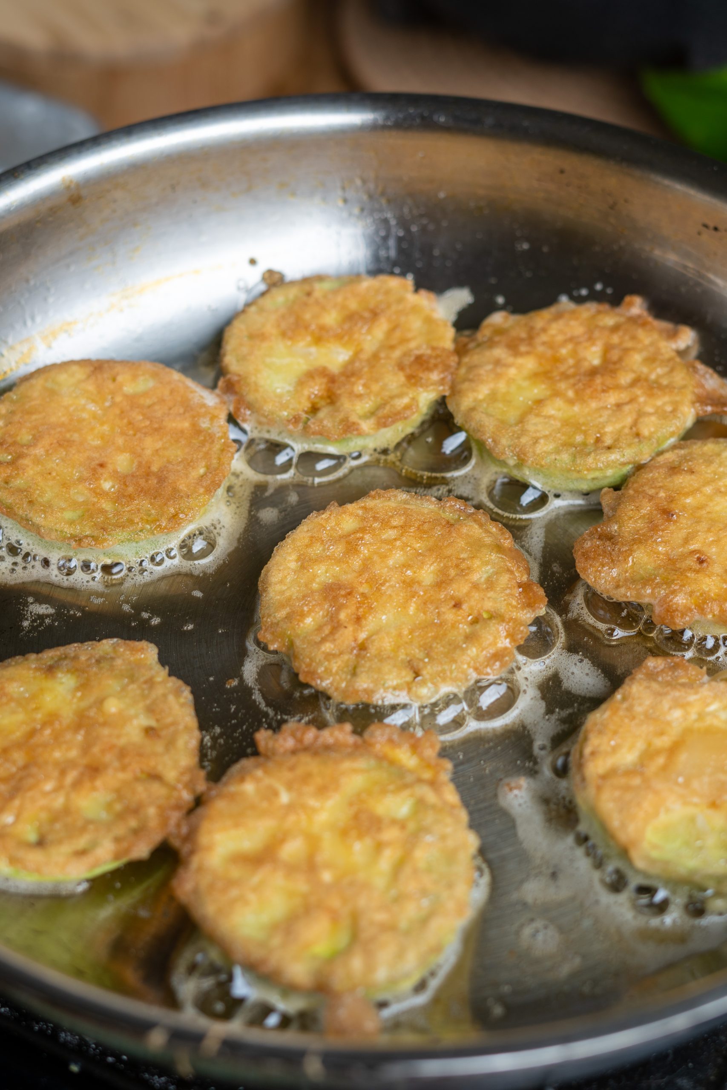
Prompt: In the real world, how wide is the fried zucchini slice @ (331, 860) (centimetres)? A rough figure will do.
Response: approximately 6cm

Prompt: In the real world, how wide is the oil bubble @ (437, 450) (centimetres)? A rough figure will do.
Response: approximately 2cm

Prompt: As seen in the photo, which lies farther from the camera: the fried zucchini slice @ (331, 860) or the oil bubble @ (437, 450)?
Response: the oil bubble

